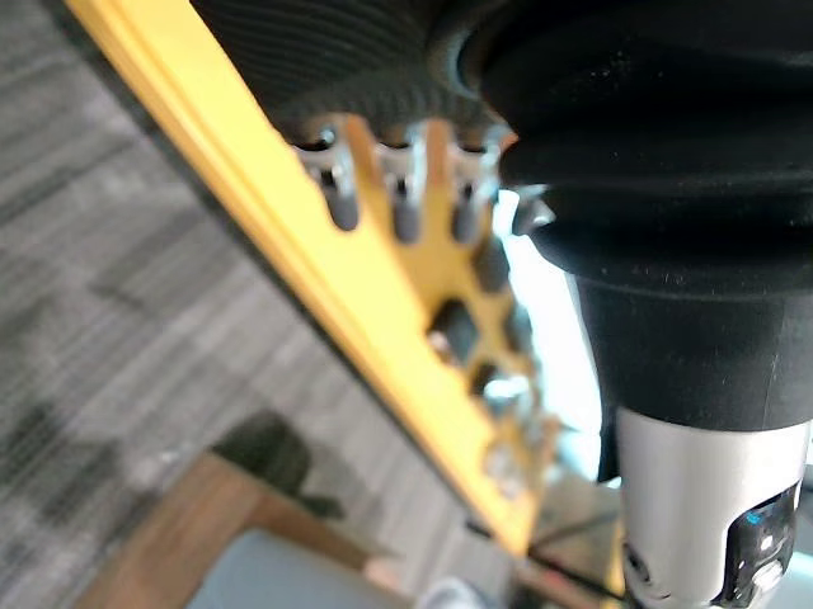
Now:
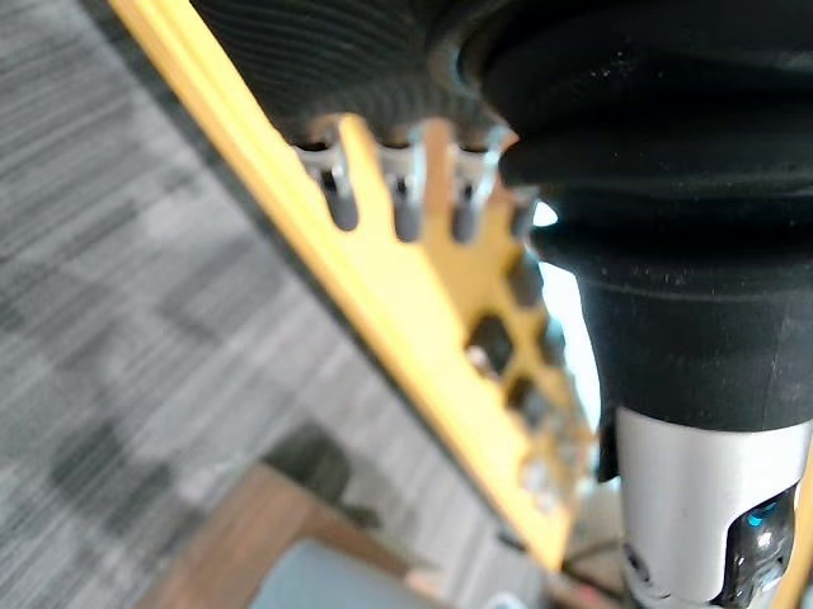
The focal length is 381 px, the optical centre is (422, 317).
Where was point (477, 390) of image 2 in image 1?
[439, 376]
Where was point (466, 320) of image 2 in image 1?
[428, 305]
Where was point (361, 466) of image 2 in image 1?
[321, 455]
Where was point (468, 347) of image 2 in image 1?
[429, 332]
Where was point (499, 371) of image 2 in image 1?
[462, 356]
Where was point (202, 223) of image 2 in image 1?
[142, 197]
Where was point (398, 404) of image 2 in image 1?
[362, 391]
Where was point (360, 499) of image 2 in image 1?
[321, 489]
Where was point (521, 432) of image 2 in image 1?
[484, 418]
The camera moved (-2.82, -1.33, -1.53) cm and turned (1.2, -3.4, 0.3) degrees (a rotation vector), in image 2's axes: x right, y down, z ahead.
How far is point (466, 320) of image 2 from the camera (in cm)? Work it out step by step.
Match in image 1: (428, 305)
Lens distortion: small
With the camera's turn undone = (428, 305) rotated by (-1.2, 3.4, -0.3) degrees = (451, 313)
Parallax in x = 451 - 466 = -15 px
Pixels from centre = 451 - 422 = 29 px
Depth = (focal length * move right - pixels from centre * move ahead) / parallax = (381 * (-2.82) - 29 * (-1.53)) / (-15) = (-1074.42 - (-44.37)) / (-15) = -1030.05 / (-15) = 68.7 cm
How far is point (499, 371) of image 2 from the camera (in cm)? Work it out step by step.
Match in image 1: (462, 356)
Lens distortion: small
With the camera's turn undone = (462, 356) rotated by (-1.2, 3.4, -0.3) degrees = (485, 364)
Parallax in x = 485 - 499 = -14 px
Pixels from centre = 485 - 422 = 63 px
Depth = (focal length * move right - pixels from centre * move ahead) / parallax = (381 * (-2.82) - 63 * (-1.53)) / (-14) = (-1074.42 - (-96.39)) / (-14) = -978.03 / (-14) = 69.9 cm
